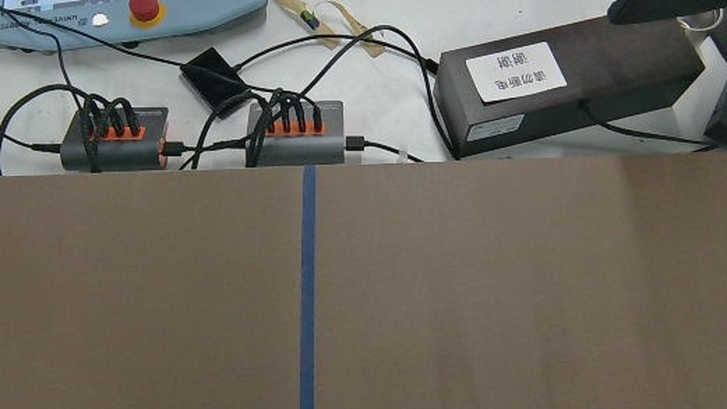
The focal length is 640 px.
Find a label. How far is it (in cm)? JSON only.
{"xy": [525, 70], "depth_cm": 58.7}
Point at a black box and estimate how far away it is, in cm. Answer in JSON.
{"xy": [631, 70], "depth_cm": 58.6}
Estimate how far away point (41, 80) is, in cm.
67.6
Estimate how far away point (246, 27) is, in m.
0.696
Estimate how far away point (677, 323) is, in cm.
45.8
